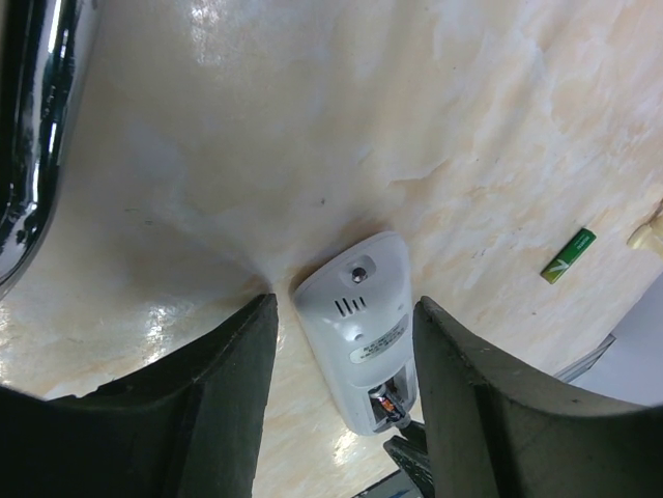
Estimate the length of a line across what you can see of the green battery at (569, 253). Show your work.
Actual span ~ 4.3 cm
Edge pixels: (546, 279), (591, 230)
Apparent span = sqrt((591 - 546)**2 + (279 - 230)**2) = 67 px
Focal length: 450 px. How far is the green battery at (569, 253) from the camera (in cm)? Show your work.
Depth = focal length * actual span / apparent span = 450 * 4.3 / 67 = 28.9 cm
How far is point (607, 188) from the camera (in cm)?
28.2
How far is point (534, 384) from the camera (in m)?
0.078
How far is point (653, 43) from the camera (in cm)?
20.0
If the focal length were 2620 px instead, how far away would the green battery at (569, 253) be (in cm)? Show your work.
Depth = focal length * actual span / apparent span = 2620 * 4.3 / 67 = 168.1 cm
